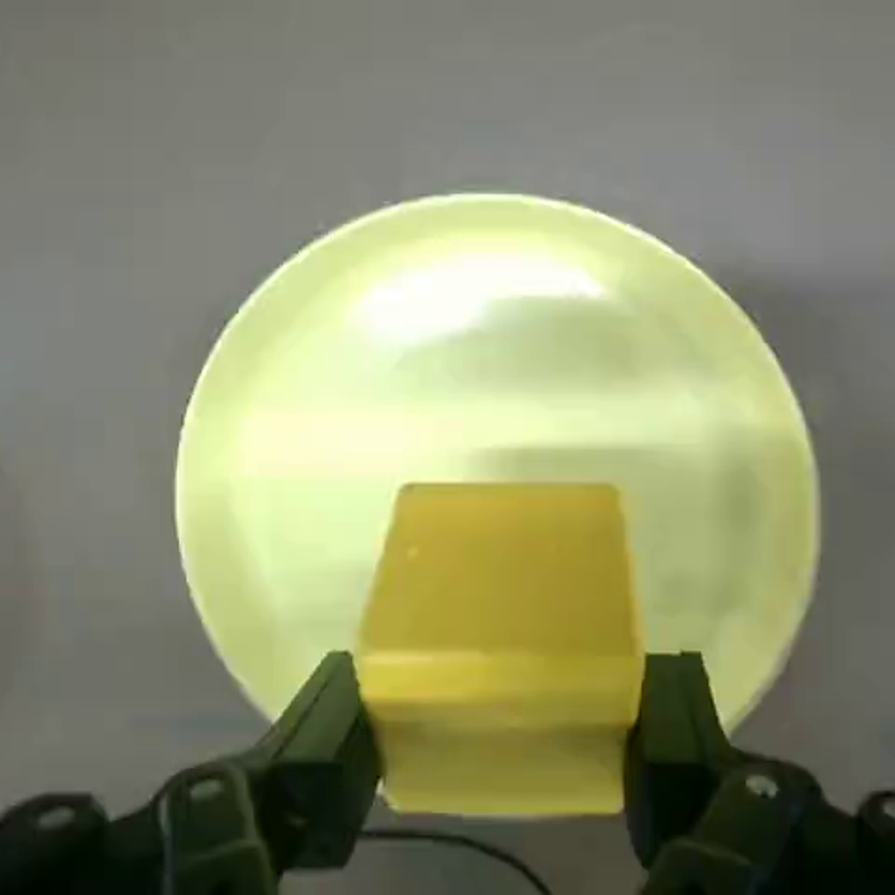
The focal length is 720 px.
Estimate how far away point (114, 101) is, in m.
0.209
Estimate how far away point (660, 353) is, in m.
0.210
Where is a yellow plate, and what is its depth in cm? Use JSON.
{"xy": [498, 336], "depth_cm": 21.2}
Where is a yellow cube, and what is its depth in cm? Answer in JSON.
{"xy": [498, 597], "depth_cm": 12.7}
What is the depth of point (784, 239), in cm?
20.6
